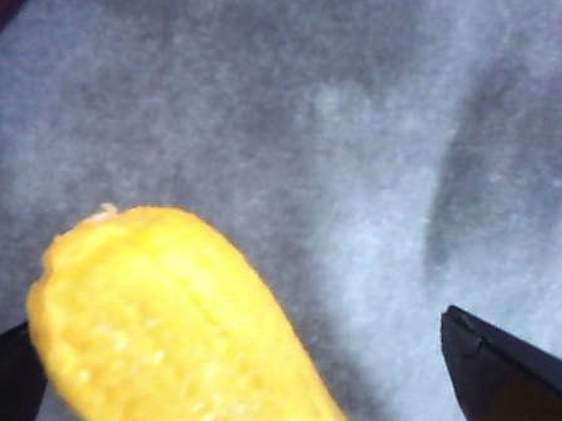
Q1. What lateral offset do the fingertips have to make up to be aligned with the yellow vegetable at (204, 388)?
A1. 0.008 meters left

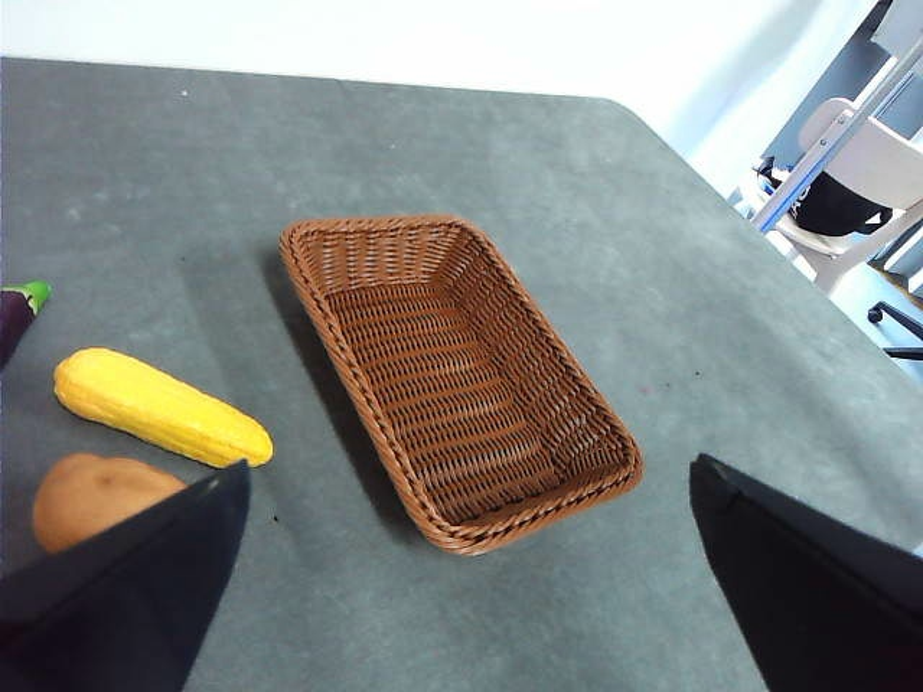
Q2. What lateral offset do the fingertips have to make up to be aligned with the tan-brown potato at (91, 498)?
A2. 0.191 meters left

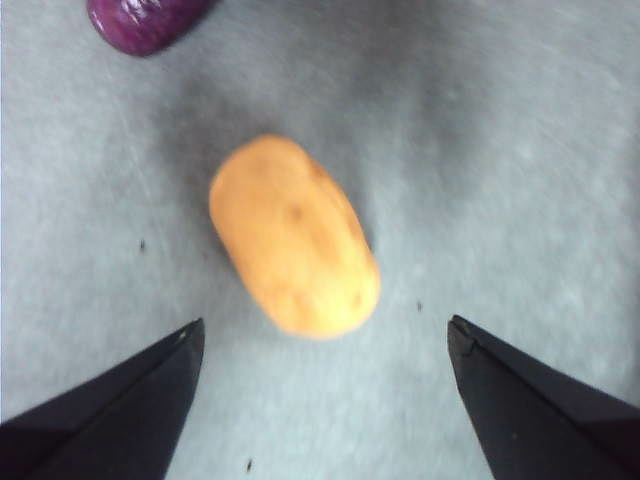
Q3. What lateral offset do the fingertips have to make up to be aligned with the potato at (295, 238)?
A3. 0.013 meters left

